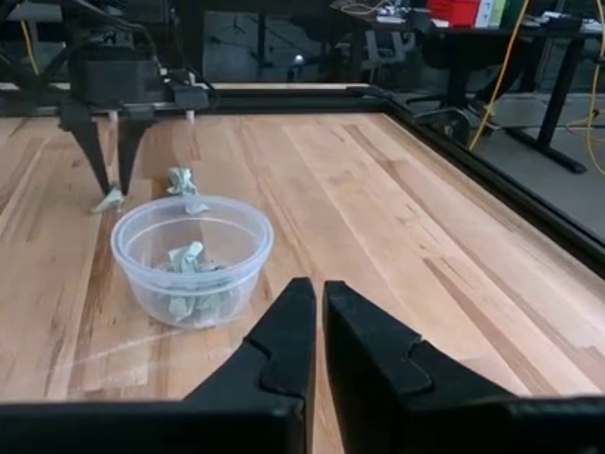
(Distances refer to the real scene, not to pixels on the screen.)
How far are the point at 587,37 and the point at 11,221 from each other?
3.254 meters

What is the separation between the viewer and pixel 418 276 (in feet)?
1.279

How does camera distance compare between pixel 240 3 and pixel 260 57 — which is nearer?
pixel 240 3

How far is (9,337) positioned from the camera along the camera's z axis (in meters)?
0.291

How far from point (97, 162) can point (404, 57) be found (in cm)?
276.3

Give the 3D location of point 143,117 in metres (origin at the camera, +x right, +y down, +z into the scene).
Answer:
(-0.137, -0.093, 0.402)

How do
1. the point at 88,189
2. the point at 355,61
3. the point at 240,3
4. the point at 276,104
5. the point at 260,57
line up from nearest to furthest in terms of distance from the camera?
the point at 88,189 → the point at 276,104 → the point at 240,3 → the point at 355,61 → the point at 260,57

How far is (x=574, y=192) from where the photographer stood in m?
2.785

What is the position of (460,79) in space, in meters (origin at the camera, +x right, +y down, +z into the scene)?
(0.942, -0.885, 2.906)

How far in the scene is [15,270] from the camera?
347 millimetres

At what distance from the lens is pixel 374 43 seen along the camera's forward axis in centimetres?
276.6

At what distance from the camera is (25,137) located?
1.851 feet

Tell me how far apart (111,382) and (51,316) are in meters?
0.075

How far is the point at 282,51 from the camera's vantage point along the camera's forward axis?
125.94 inches

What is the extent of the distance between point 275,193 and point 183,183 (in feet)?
0.307

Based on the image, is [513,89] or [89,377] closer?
[89,377]

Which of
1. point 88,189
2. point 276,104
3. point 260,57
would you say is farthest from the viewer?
point 260,57

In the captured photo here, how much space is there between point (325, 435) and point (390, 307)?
0.396 ft

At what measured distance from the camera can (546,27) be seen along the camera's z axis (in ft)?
8.827

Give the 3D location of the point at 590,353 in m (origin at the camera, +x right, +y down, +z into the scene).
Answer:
(0.192, 0.085, 0.331)

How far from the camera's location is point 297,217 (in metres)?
0.454

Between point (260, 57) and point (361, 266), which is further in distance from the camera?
point (260, 57)

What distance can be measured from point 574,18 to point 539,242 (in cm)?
305.6
